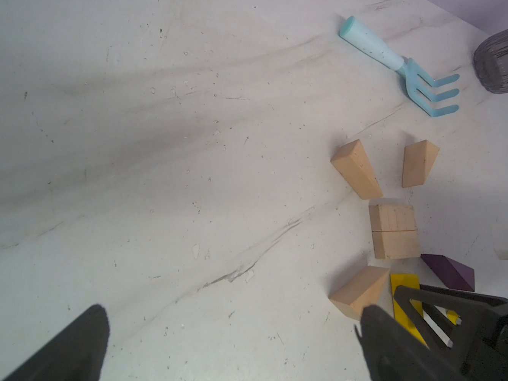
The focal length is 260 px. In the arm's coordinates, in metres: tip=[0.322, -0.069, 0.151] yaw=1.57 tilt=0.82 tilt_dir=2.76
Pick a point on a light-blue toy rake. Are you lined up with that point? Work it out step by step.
Light-blue toy rake: pixel (355, 32)
Spot straight below the gripper: (178, 283)
Gap right in the image ≈ 0.210 m
Gap up in the image ≈ 0.284 m
Image right, in the arm's axes = (cos(yaw), sin(yaw)) = (cos(1.57), sin(1.57)) = (0.001, 1.000)
Image up, in the arm's axes = (-sin(yaw), cos(yaw)) = (-1.000, 0.001)
Move = gap right * image right + gap up * image up = 0.210 * (0.001, 1.000) + 0.284 * (-1.000, 0.001) = (-0.284, 0.210) m
Target = tip + move = (0.322, -0.069) + (-0.284, 0.210) = (0.038, 0.141) m
Distance to move = sqrt((-0.284)^2 + 0.210^2) = 0.353 m
Lined up (within 0.02 m)? 0.353 >= 0.02, so no
